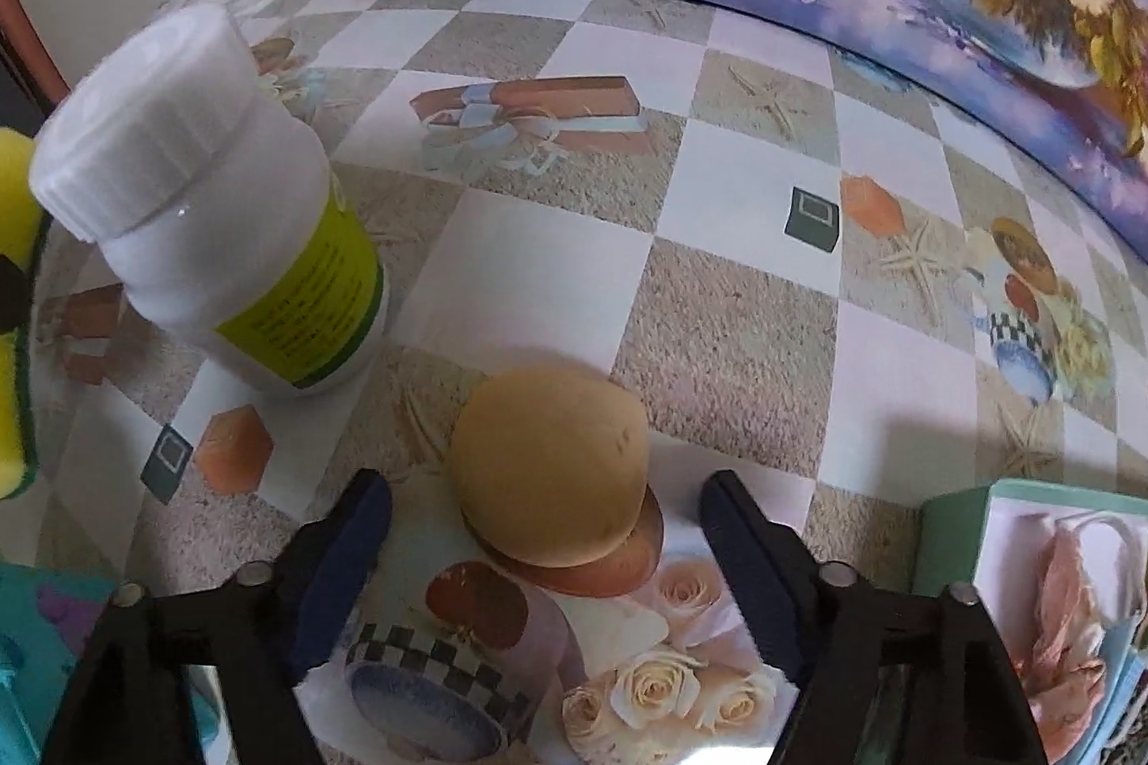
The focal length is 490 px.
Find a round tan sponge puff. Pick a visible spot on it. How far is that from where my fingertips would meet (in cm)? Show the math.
Where the fingertips would meet: pixel (543, 476), depth ≈ 12.9 cm
Round tan sponge puff: pixel (553, 466), depth ≈ 10.5 cm
Ahead = object depth - fingertip depth = 10.5 - 12.9 = -2.4 cm
Right of the fingertips ≈ 0.2 cm
Down from the fingertips ≈ -0.9 cm
Total distance = √(ahead² + right² + down²) = √((-2.4)² + 0.2² + (-0.9)²) = 2.6 cm
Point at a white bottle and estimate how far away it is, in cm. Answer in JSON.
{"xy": [216, 212], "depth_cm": 6.8}
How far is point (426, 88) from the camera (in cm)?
18.9
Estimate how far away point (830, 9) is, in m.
0.182
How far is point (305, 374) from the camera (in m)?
0.114
